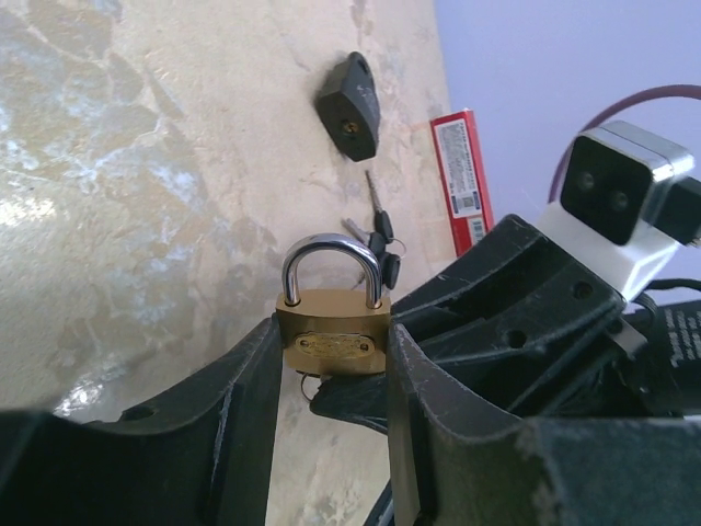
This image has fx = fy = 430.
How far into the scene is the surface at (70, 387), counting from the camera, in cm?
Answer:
13.8 centimetres
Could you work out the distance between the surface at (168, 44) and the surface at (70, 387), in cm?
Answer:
14.6 centimetres
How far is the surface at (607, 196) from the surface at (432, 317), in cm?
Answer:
9.1 centimetres
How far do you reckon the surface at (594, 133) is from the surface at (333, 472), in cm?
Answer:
23.6 centimetres
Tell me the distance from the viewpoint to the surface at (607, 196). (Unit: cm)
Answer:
18.2 centimetres
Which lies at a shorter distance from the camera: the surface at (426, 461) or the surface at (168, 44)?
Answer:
the surface at (426, 461)
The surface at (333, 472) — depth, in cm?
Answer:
26.6 centimetres
